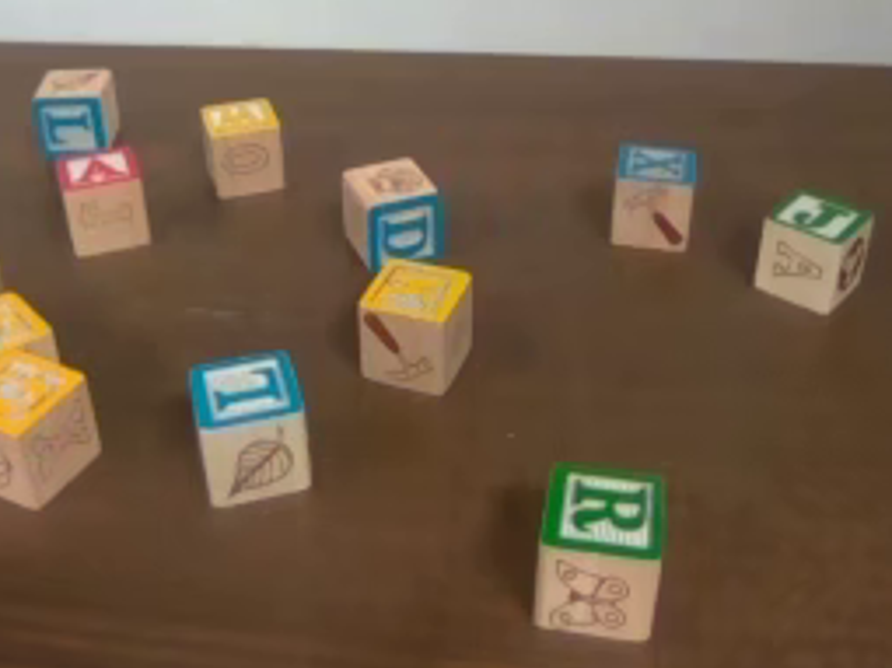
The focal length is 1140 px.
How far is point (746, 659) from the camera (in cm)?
29.1
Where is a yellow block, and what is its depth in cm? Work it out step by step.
Pixel: (418, 288)
Endpoints: (373, 282), (458, 299)
Size in pixels = sqrt((458 - 373)**2 + (299 - 282)**2) = 87 px
Actual size ~ 3.0 cm
Distance = focal length * actual size / size in pixels = 1140 * 3.0 / 87 = 39.3 cm
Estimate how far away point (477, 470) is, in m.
0.352
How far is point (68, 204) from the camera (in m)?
0.449
